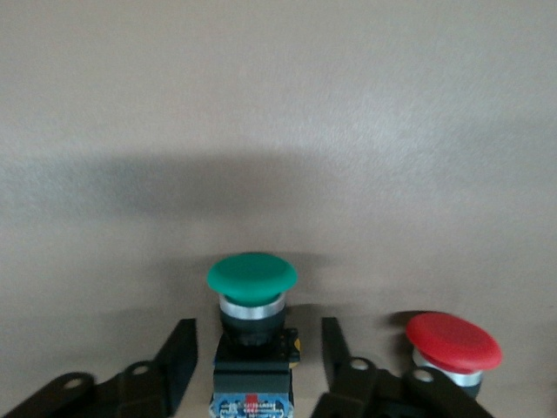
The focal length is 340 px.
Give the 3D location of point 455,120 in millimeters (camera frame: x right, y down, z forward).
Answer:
(78, -40, 150)

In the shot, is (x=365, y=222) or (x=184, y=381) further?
(x=365, y=222)

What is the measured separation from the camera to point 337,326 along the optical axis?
0.14 m

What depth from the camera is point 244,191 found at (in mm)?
155

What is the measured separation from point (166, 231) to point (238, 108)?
6.5 centimetres

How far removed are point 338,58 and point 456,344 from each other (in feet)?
0.44

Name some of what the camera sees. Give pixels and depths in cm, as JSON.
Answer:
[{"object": "red-capped button", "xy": [452, 342], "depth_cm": 14.5}]

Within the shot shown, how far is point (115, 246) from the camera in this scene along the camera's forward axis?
0.521 feet

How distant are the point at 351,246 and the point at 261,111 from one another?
2.92 inches

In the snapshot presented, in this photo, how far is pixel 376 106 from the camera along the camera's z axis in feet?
0.49

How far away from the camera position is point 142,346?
0.546ft

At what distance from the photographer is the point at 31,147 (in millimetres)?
152

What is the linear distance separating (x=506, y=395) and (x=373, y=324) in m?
0.08

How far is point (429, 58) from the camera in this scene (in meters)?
0.15

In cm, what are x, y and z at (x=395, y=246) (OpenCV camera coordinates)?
(5.4, 1.7, 15.8)

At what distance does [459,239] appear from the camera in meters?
0.16
